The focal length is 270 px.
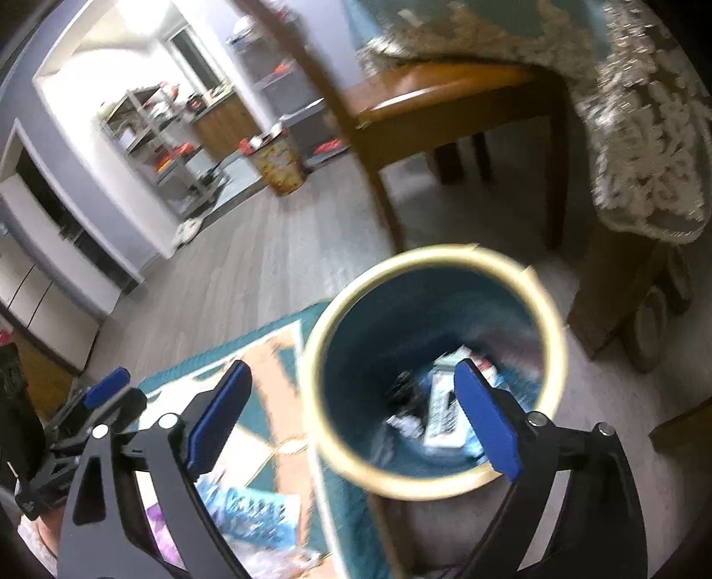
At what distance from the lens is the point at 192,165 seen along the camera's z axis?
2415mm

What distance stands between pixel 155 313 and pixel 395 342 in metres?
1.429

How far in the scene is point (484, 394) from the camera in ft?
0.276

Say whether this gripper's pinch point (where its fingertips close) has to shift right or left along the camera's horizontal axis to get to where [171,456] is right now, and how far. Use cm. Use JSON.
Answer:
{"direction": "left", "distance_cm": 5.0}

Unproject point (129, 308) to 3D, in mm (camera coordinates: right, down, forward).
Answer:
(-1722, 131, 1585)

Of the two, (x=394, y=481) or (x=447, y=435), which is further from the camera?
(x=447, y=435)

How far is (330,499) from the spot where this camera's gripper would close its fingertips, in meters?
0.183

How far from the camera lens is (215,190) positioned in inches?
81.27

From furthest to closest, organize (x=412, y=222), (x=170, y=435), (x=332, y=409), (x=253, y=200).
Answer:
1. (x=253, y=200)
2. (x=412, y=222)
3. (x=332, y=409)
4. (x=170, y=435)

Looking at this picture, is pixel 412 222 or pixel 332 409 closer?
pixel 332 409

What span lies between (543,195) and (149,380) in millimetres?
1103

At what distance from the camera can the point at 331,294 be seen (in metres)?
0.725

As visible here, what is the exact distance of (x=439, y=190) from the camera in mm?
801

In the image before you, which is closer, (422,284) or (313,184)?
(422,284)

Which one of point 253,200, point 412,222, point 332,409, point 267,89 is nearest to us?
point 332,409

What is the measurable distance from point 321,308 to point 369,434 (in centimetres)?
18.2

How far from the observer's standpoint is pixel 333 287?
73.5cm

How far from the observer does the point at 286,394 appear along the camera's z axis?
306 millimetres

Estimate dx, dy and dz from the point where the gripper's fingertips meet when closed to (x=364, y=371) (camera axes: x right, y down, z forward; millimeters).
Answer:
(14, 70, 230)

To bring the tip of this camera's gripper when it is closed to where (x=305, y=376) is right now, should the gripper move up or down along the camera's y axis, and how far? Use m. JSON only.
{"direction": "down", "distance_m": 0.051}

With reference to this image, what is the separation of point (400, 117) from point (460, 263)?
19.7 centimetres

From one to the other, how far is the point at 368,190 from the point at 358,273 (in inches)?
16.13

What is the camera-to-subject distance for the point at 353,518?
0.640ft

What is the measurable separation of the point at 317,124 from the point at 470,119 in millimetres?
1198

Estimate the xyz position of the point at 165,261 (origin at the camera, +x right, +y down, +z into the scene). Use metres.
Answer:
(-1.397, -0.224, 1.685)

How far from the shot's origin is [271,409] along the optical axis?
0.303m

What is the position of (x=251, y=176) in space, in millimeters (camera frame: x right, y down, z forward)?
(-797, -904, 1905)
